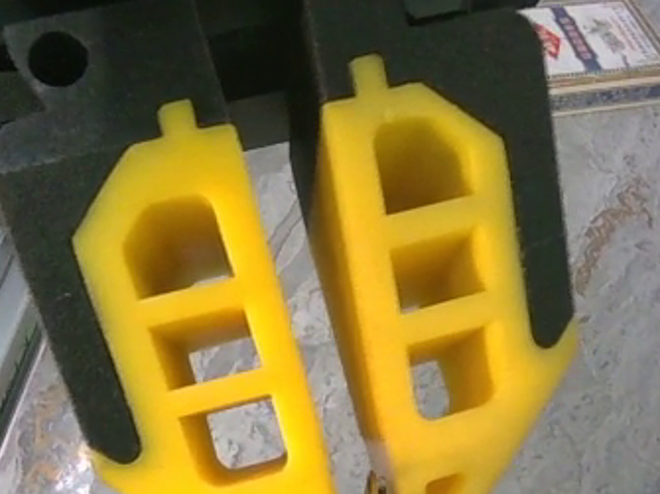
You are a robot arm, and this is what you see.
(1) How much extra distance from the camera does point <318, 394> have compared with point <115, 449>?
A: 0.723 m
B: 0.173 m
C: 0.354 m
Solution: B
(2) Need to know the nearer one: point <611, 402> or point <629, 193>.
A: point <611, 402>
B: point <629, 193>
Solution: A
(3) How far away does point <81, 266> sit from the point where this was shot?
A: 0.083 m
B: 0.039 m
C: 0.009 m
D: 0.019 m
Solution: A
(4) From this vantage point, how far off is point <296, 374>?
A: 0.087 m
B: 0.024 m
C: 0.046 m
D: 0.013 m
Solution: A
